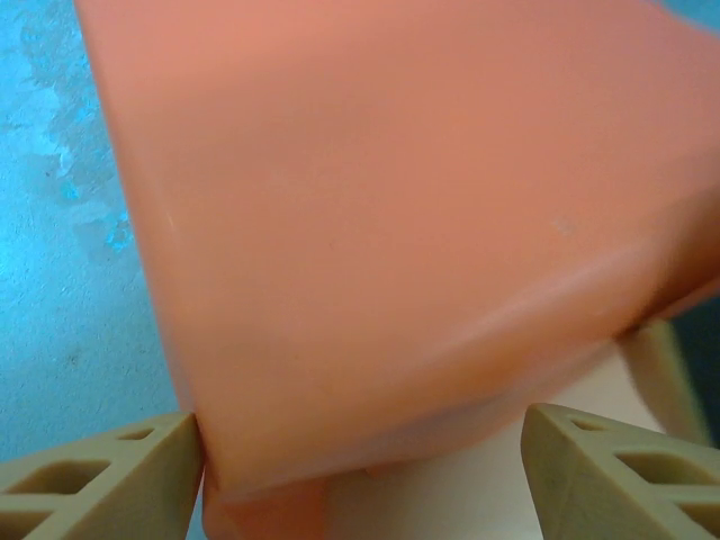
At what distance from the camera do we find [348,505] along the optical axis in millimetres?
139

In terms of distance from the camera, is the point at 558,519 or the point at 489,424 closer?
the point at 558,519

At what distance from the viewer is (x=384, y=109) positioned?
0.102 metres

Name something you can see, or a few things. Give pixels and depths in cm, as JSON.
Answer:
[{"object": "paper", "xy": [371, 225], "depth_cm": 9.1}]

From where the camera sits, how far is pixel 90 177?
7.23 inches

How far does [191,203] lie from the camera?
0.094 meters

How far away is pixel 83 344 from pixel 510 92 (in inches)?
6.40

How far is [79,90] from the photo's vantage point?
0.654ft

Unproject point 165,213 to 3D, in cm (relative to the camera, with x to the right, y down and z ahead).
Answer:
(-4.1, -1.2, 9.4)

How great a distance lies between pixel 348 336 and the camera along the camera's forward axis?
83 mm

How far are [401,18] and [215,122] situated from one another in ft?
0.180

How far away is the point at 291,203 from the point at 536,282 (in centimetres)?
5.2

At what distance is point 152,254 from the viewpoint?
3.61 inches

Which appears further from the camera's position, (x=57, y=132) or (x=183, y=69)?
(x=57, y=132)

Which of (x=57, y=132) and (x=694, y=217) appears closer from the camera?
(x=694, y=217)

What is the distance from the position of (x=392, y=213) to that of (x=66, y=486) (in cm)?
7.7

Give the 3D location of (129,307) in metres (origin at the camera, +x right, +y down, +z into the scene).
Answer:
(-0.085, 0.015, 0.164)

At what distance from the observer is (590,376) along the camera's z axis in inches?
5.95
